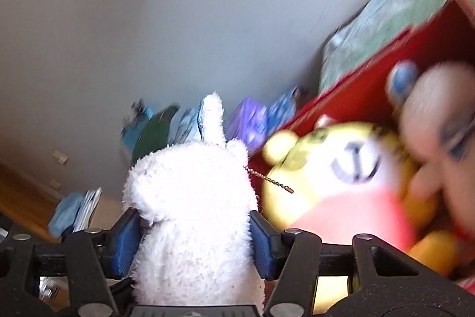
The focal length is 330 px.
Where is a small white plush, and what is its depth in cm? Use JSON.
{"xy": [194, 224], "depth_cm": 11.4}
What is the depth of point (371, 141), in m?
0.23
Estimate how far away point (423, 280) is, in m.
0.06
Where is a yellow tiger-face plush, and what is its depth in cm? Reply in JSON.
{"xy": [338, 176], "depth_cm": 21.5}
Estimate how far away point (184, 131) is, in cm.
78.9
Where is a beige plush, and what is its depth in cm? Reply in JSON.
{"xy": [466, 154], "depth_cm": 15.0}
